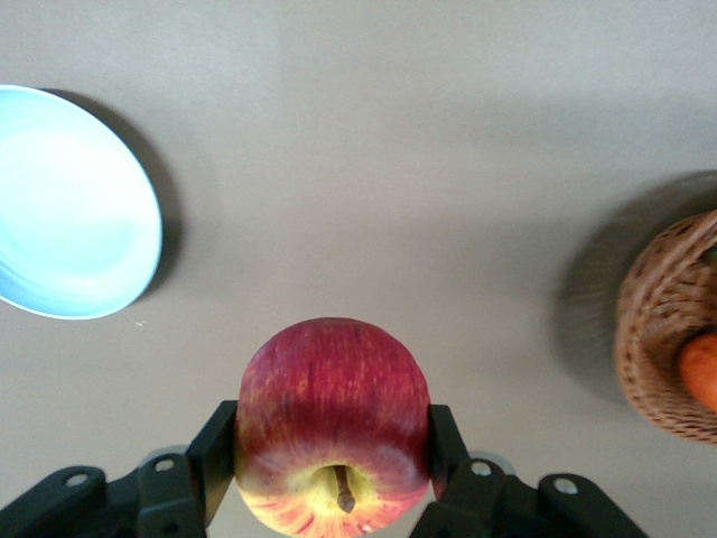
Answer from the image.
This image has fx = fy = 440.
**Question:** Identify whichever of the apple near (332, 414) and the blue plate near (66, 214) lies farther from the camera.
**Answer:** blue plate

**Question:** depth from camera for the spot at (597, 447)
I need it in centimeters.
**Answer:** 47.9

**Question:** Tell me which of the spot at (434, 63) and the spot at (671, 372) is more distant from the lens.
**Answer:** spot at (671, 372)

**Question:** the depth at the spot at (465, 256)? I need it in centimeters.
**Answer:** 39.3

